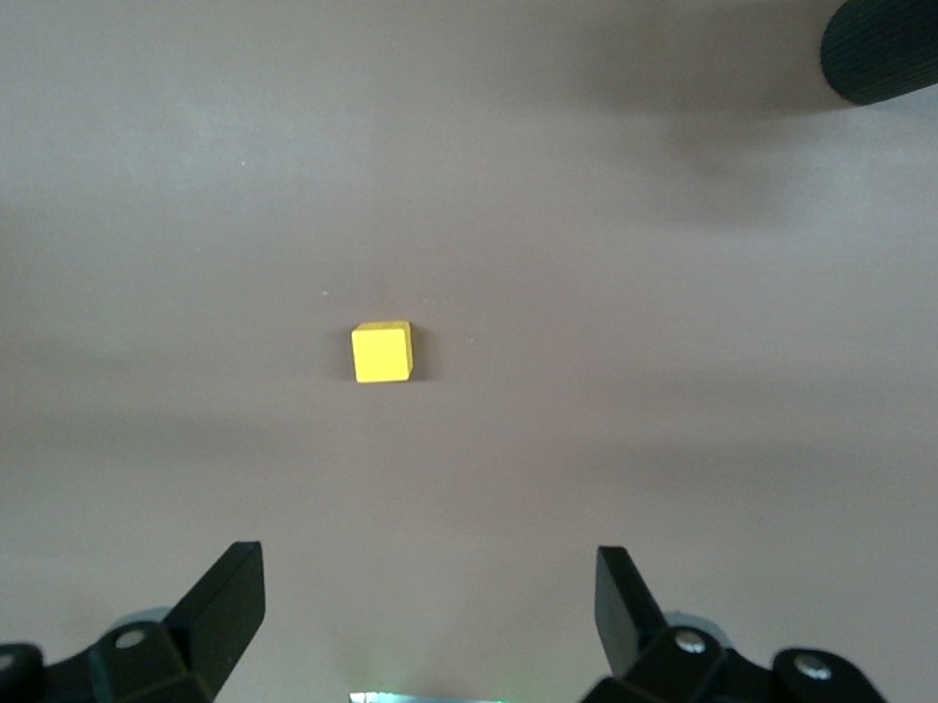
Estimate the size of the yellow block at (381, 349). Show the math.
Actual size: about 5.5 cm
Edge pixels: (380, 323), (384, 381)
Size in pixels = sqrt((384 - 380)^2 + (381 - 323)^2) = 58 px
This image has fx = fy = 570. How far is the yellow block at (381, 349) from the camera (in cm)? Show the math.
Depth = focal length * actual size / size in pixels = 570 * 5.5 / 58 = 54.1 cm
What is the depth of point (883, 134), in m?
0.520
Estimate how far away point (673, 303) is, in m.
0.559
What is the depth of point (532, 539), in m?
0.617
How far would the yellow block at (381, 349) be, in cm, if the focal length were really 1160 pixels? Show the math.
Depth = focal length * actual size / size in pixels = 1160 * 5.5 / 58 = 110.0 cm
